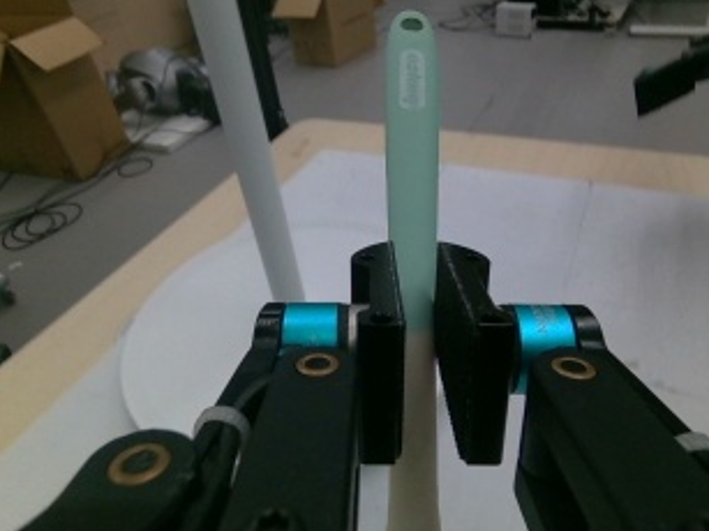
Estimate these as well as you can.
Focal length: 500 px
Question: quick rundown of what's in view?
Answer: A gripper holding a long utensil, a pale pole on a round white base, a table with a white covering, cardboard boxes and some cables on the floor.

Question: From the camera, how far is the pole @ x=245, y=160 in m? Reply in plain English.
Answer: From the lens, the pole @ x=245, y=160 is about 0.24 m away.

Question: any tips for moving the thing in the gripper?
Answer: Keep a steady grip on the flat handle and swing it clear of the upright pole beside it.

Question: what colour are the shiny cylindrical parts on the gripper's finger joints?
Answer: Bright blue

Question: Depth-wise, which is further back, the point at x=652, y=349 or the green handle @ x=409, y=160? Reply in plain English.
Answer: Seen from the camera, of the point at x=652, y=349 and the green handle @ x=409, y=160 the further one is the point at x=652, y=349.

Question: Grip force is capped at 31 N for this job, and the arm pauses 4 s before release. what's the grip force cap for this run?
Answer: 31 N

